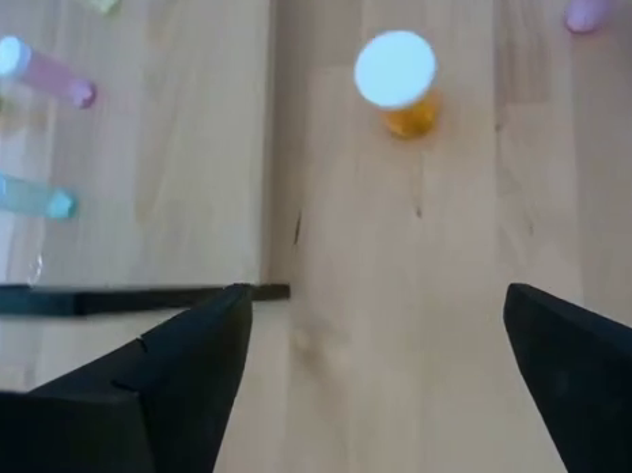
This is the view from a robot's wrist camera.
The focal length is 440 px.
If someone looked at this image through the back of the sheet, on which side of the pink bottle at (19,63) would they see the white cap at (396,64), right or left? left
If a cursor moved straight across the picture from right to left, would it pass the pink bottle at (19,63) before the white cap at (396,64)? no
